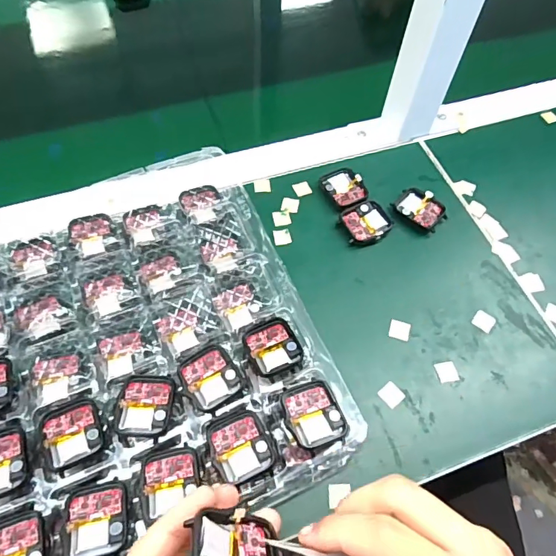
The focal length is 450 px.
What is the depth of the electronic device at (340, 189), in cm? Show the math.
Edges: (324, 193), (362, 177)
True span ≈ 4.1 cm
Span in the image = √((362 - 324)² + (193 - 177)²) = 41 px
Depth = focal length · true span / span in the image = 450 · 4.1 / 41 = 45.0 cm
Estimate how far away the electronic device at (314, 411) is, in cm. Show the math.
Edges: (298, 386), (326, 445)
True span ≈ 4.5 cm
Span in the image = √((326 - 298)² + (445 - 386)²) = 65 px
Depth = focal length · true span / span in the image = 450 · 4.5 / 65 = 31.2 cm
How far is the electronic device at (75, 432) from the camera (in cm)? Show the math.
Edges: (71, 403), (71, 467)
True span ≈ 4.3 cm
Span in the image = 467 - 403 = 64 px
Depth = focal length · true span / span in the image = 450 · 4.3 / 64 = 30.2 cm
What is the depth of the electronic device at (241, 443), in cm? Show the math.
Edges: (222, 417), (253, 478)
True span ≈ 4.5 cm
Span in the image = √((253 - 222)² + (478 - 417)²) = 68 px
Depth = focal length · true span / span in the image = 450 · 4.5 / 68 = 29.8 cm
